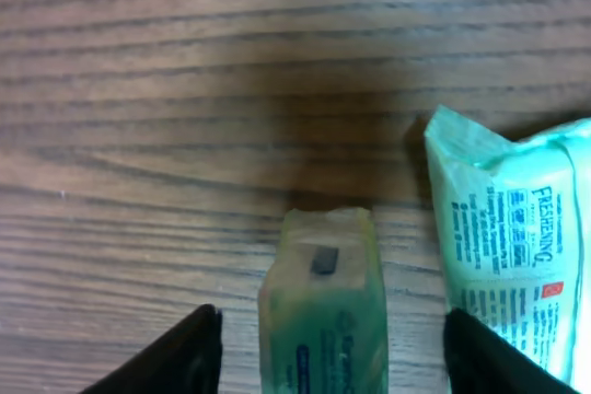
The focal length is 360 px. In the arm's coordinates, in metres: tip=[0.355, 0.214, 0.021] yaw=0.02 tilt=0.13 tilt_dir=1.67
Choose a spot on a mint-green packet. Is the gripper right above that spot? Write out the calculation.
Mint-green packet: pixel (544, 241)
Where the gripper would land: (343, 325)
Error right in the picture ≈ 0.049 m
Error up in the picture ≈ 0.026 m
Picture right, in the arm's axes = (cos(yaw), sin(yaw)) = (cos(0.02), sin(0.02)) = (1.000, 0.020)
Picture up, in the arm's axes = (-sin(yaw), cos(yaw)) = (-0.020, 1.000)
Move = error right × picture right + error up × picture up = 0.049 × (1.000, 0.020) + 0.026 × (-0.020, 1.000) = (0.048, 0.027) m
Goal = tip + move = (0.355, 0.214) + (0.048, 0.027) = (0.403, 0.241) m
Length of the move = √(0.048² + 0.027²) = 0.055 m
Lined up (within 0.02 m)? 0.055 ≥ 0.02, so no
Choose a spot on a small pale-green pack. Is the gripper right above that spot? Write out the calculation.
Small pale-green pack: pixel (323, 290)
Where the gripper would land: (343, 325)
Error right in the picture ≈ -0.004 m
Error up in the picture ≈ 0.022 m
Picture right, in the arm's axes = (cos(yaw), sin(yaw)) = (cos(0.02), sin(0.02)) = (1.000, 0.020)
Picture up, in the arm's axes = (-sin(yaw), cos(yaw)) = (-0.020, 1.000)
Move = error right × picture right + error up × picture up = -0.004 × (1.000, 0.020) + 0.022 × (-0.020, 1.000) = (-0.004, 0.022) m
Goal = tip + move = (0.355, 0.214) + (-0.004, 0.022) = (0.351, 0.236) m
Length of the move = √((-0.004)² + 0.022²) = 0.022 m
Lined up (within 0.02 m)? 0.022 ≥ 0.02, so no
